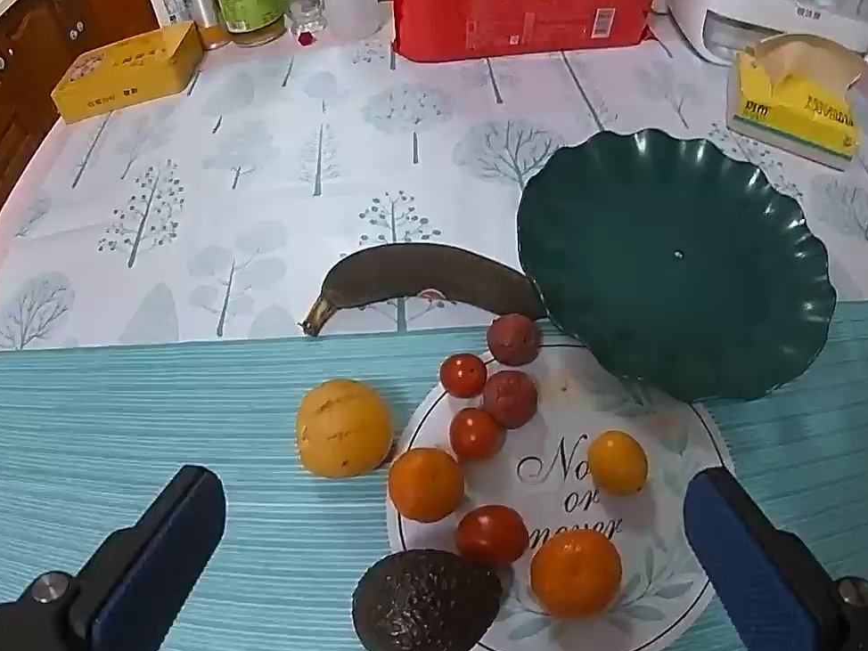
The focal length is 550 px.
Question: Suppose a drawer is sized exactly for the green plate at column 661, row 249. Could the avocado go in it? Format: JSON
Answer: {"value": "yes"}

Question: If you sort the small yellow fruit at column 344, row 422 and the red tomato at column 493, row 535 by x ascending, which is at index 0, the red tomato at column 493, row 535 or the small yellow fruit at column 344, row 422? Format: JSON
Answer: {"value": "the small yellow fruit"}

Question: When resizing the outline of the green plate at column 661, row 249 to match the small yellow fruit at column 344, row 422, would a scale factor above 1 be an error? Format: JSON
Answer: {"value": "yes"}

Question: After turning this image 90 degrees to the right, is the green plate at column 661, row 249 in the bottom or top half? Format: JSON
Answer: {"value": "bottom"}

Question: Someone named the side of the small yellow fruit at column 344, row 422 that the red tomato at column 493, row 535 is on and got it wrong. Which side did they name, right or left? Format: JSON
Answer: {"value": "left"}

